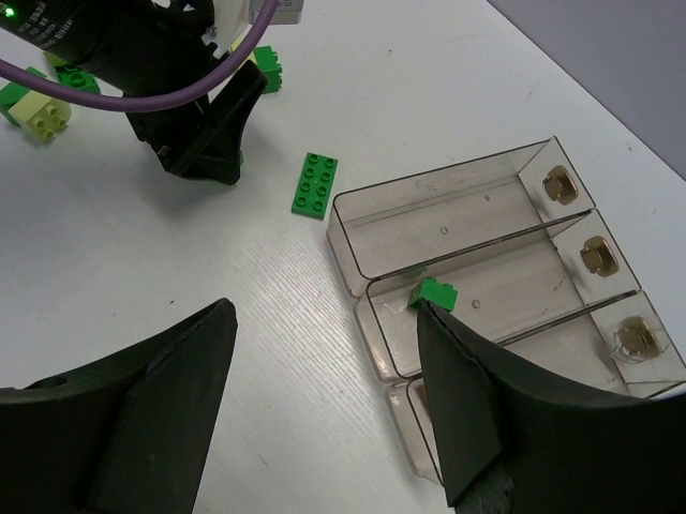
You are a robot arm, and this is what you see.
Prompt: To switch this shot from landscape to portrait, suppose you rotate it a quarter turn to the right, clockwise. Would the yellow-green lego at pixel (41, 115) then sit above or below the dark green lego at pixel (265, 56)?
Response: Above.

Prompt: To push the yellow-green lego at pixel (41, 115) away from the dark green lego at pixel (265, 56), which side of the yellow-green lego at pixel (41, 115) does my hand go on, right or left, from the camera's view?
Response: Right.

